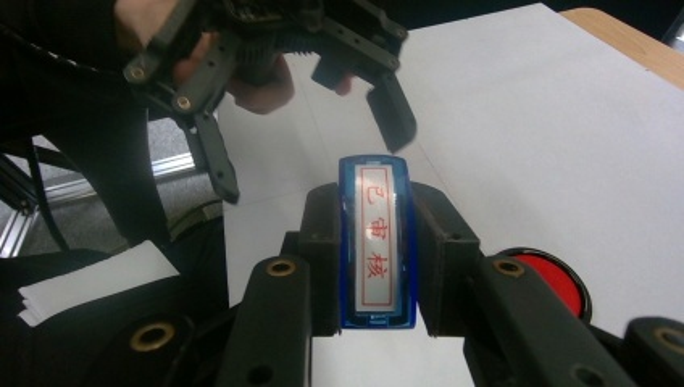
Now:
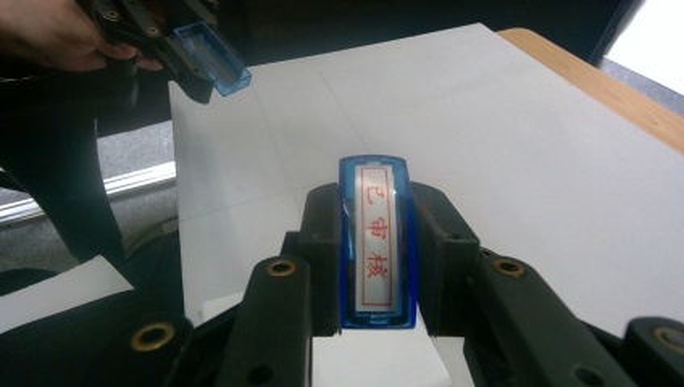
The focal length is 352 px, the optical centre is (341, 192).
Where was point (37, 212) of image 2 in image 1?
[91, 191]
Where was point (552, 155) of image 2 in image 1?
[624, 151]
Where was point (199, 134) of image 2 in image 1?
[243, 122]
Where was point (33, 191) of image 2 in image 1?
[86, 174]
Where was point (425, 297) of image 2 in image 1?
on the gripper
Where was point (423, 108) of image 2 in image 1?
[476, 97]
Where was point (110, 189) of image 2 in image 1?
[155, 172]
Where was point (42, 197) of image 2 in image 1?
[95, 180]
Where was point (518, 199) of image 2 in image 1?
[584, 199]
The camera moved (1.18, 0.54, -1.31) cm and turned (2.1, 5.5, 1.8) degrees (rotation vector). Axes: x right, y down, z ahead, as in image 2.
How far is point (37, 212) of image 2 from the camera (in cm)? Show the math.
Same point in image 1: (91, 191)
Lens distortion: small
Without the rotation = (91, 191) rotated by (-2.1, -5.5, -1.8) degrees = (36, 213)
Shift in x = 36 - 37 = -1 px, too small to triangulate
Estimated depth ≈ 128.4 cm
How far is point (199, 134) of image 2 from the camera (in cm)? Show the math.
Same point in image 1: (243, 122)
Lens distortion: small
Without the rotation = (243, 122) rotated by (-2.1, -5.5, -1.8) degrees = (204, 137)
Shift in x = 204 - 199 = 5 px, too small to triangulate
Estimated depth ≈ 40.4 cm
